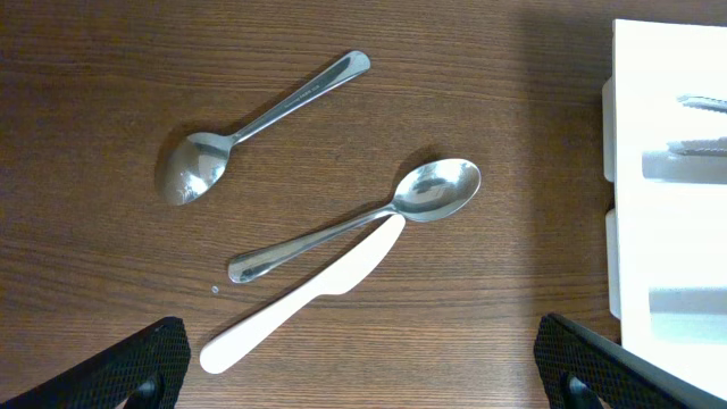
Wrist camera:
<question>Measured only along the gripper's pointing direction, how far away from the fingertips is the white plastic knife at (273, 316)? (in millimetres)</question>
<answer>132mm</answer>
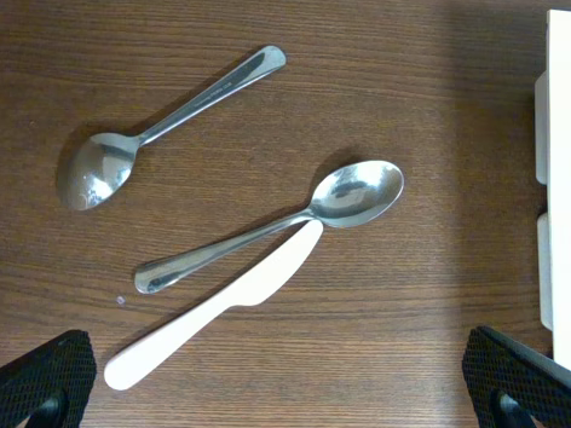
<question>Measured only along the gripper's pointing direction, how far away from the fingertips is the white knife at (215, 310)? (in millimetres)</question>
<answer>138mm</answer>
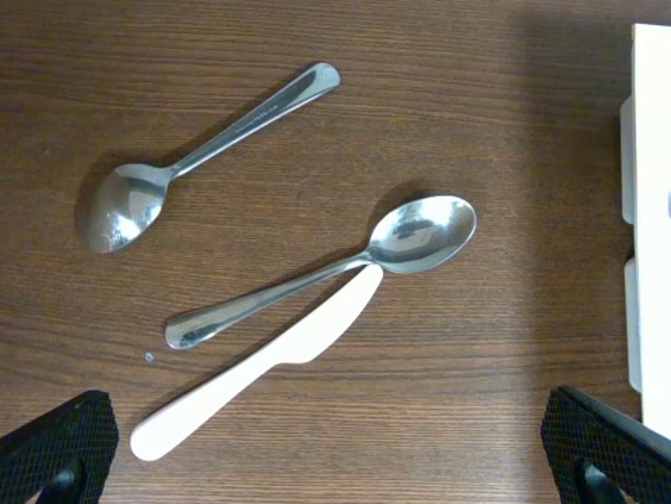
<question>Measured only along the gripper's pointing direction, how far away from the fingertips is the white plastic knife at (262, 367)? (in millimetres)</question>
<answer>140mm</answer>
